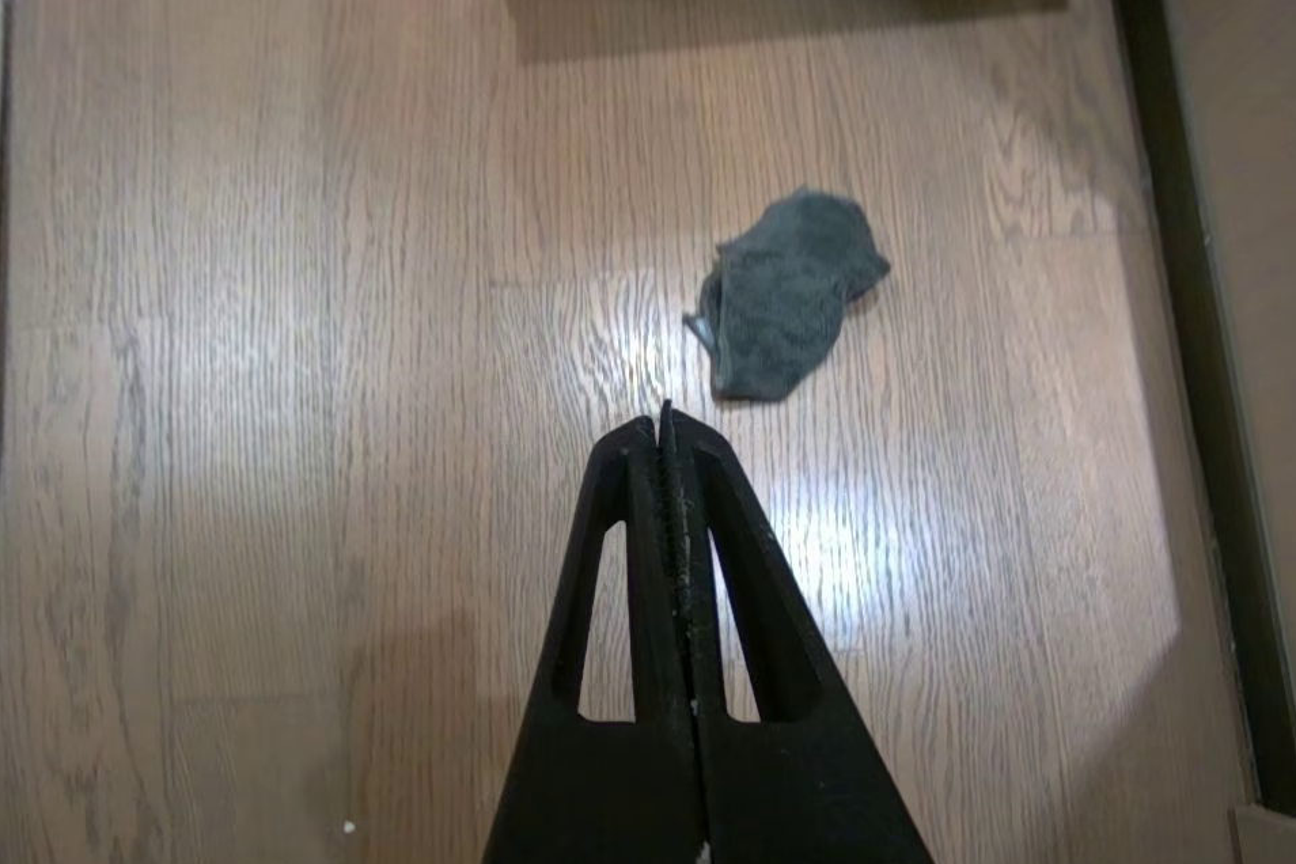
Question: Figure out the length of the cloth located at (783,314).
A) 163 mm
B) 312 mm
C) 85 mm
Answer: A) 163 mm

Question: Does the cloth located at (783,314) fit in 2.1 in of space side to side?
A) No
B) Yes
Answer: A) No

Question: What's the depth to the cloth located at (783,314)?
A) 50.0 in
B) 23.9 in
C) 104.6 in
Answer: B) 23.9 in

